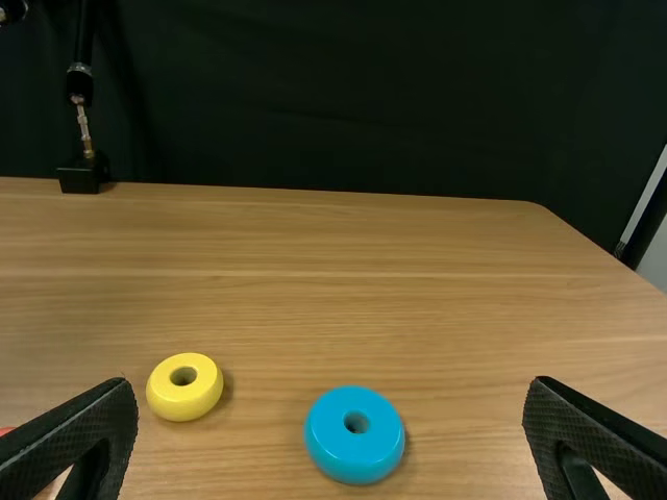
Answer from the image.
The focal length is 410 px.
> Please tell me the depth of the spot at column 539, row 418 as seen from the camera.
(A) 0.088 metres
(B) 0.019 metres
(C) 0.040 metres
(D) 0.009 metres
A
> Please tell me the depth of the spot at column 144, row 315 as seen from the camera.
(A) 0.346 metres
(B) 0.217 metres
A
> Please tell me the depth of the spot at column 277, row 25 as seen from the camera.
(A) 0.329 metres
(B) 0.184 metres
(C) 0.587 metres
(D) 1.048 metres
C
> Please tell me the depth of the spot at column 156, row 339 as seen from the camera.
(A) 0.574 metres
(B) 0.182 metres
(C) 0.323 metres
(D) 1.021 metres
C
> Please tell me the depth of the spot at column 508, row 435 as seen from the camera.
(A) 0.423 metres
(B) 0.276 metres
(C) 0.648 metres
B
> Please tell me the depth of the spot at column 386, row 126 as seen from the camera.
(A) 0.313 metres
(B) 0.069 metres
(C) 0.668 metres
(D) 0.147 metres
C
